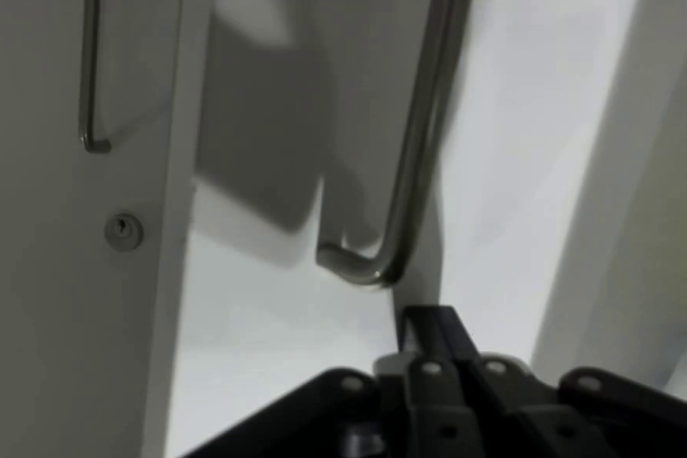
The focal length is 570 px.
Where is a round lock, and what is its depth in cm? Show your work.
Pixel: (123, 233)
Opposite edges: (104, 232), (143, 232)
Span in pixels = 143 - 104 = 39 px
True span ≈ 2.5 cm
Depth = focal length · true span / span in pixels = 570 · 2.5 / 39 = 36.5 cm
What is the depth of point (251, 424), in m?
0.106
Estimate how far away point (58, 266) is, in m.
0.374
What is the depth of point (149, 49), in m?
0.334
